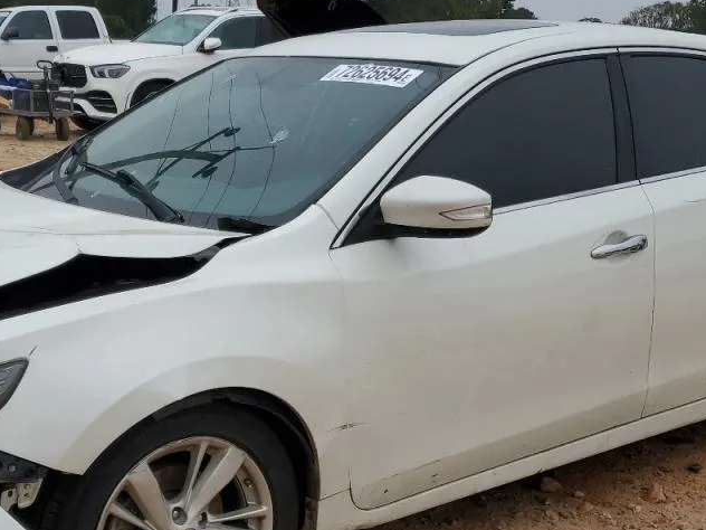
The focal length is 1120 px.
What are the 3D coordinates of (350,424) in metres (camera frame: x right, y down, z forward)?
(-0.01, 0.43, 3.02)

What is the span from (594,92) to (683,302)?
766 millimetres

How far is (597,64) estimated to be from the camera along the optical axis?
393 cm

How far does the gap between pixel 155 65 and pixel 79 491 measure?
13.7 m

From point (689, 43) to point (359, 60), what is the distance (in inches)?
53.4

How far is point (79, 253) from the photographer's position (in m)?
2.78

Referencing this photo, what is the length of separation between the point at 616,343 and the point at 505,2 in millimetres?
54032

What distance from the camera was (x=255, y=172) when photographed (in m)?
3.39

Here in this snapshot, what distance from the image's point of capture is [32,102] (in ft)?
53.5

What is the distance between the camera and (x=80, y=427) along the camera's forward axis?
2455 mm

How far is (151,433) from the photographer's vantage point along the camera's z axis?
2.61 meters

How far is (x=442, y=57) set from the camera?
3.63 meters

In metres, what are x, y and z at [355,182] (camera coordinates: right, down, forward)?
(0.01, -0.23, 3.17)

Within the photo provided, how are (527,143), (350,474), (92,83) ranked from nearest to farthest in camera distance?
(350,474) < (527,143) < (92,83)

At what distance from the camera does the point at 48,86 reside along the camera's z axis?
16260 millimetres

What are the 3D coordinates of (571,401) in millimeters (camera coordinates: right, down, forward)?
(693, 437, 3608)

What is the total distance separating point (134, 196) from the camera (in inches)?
136

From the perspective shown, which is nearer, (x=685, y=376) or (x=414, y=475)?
(x=414, y=475)

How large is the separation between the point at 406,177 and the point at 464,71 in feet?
1.58

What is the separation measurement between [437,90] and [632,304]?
958 mm

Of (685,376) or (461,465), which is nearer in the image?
(461,465)

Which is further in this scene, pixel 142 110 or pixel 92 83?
pixel 92 83

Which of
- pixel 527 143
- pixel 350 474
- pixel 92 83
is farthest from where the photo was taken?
pixel 92 83
